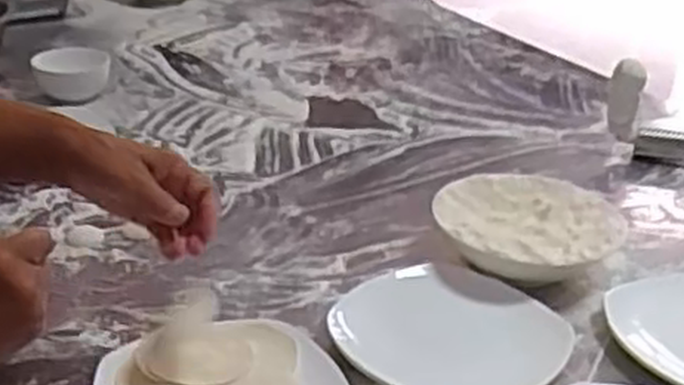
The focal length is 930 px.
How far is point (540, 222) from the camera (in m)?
0.857
